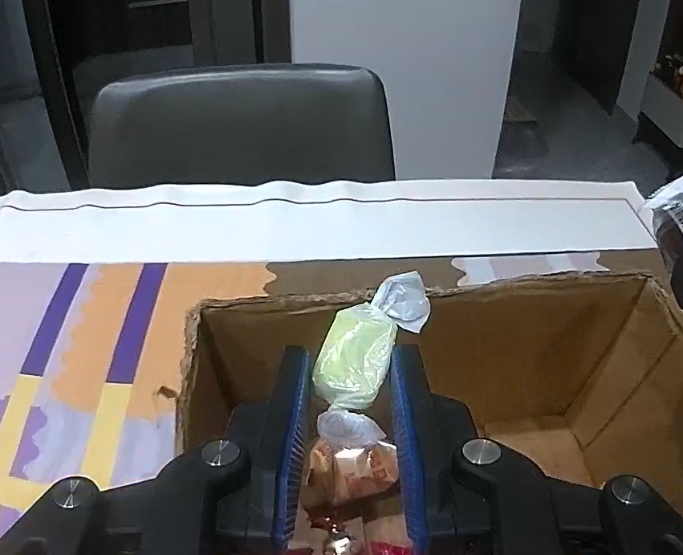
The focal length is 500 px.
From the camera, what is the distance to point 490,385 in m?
0.27

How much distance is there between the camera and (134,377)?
0.36 m

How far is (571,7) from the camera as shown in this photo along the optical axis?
2.64m

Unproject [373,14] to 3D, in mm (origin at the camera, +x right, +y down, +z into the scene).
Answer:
(77, -638, 1084)

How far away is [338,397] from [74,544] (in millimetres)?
73

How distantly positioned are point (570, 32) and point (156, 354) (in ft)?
10.89

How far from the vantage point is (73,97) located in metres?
1.32

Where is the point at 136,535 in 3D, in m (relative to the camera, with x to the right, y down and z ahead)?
(-0.033, 0.042, 0.067)

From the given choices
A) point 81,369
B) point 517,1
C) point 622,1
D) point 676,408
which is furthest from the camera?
point 622,1

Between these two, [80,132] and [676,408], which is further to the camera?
[80,132]

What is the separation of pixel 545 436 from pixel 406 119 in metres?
1.12

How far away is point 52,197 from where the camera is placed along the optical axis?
1.743 feet

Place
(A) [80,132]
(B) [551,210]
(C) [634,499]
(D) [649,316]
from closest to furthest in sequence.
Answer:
1. (C) [634,499]
2. (D) [649,316]
3. (B) [551,210]
4. (A) [80,132]

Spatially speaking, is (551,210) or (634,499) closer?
(634,499)

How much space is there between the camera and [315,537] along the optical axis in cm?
26.2

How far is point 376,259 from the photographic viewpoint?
0.46 m

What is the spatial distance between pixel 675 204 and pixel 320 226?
1.307ft

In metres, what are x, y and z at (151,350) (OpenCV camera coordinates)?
(-0.152, 0.061, 0.375)

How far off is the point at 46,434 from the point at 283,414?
31.7cm

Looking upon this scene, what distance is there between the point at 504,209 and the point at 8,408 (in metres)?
0.52

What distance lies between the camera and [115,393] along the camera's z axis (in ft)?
1.13

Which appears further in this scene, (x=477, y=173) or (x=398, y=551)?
(x=477, y=173)

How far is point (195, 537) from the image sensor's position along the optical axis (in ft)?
0.20
